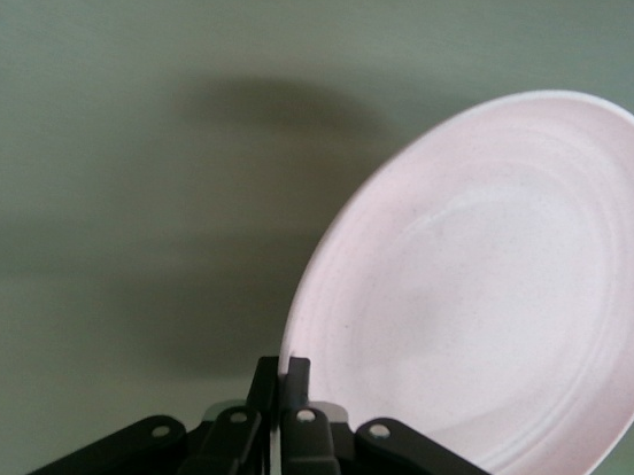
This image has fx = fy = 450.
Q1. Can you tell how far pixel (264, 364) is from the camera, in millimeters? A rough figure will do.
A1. 154

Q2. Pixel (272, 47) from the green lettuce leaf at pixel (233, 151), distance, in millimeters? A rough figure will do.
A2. can't see any green lettuce leaf

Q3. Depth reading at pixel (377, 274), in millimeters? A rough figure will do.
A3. 176

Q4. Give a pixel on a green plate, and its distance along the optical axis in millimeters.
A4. green plate not visible

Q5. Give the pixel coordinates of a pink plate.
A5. (492, 297)

